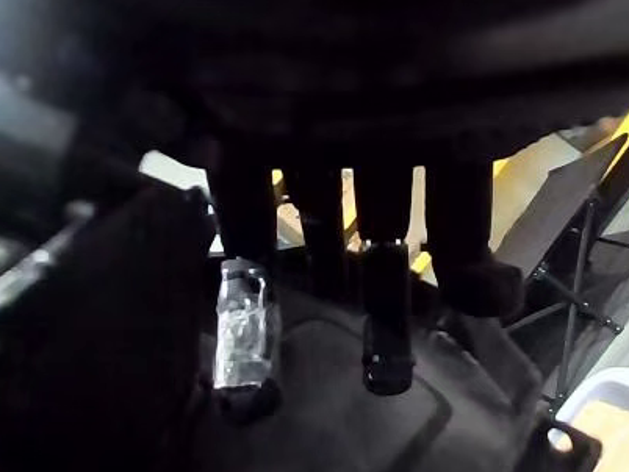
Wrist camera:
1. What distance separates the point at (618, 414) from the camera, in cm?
39.5 cm
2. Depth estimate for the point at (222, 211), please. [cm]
9.7 cm
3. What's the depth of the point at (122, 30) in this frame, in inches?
2.1 in
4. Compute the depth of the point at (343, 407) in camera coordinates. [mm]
109 mm
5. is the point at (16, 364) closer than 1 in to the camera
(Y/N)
N
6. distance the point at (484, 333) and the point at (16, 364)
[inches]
5.7 in
